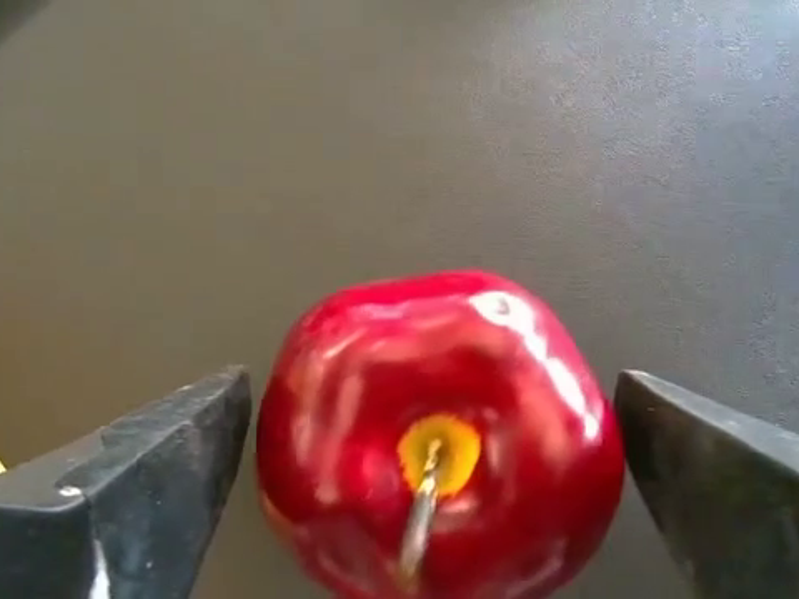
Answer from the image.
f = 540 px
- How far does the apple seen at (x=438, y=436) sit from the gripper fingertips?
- Around 2.1 centimeters, I'd say.
